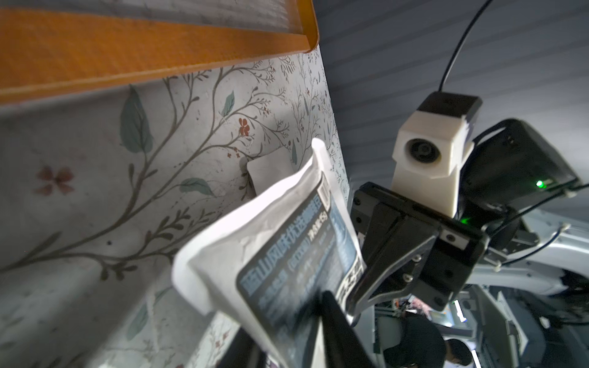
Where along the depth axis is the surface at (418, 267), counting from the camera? approximately 6.1 in
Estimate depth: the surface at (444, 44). approximately 18.7 in
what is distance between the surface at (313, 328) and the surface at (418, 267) approximately 4.3 in
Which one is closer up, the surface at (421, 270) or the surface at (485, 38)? the surface at (421, 270)
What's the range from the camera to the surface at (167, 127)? approximately 4.6 in
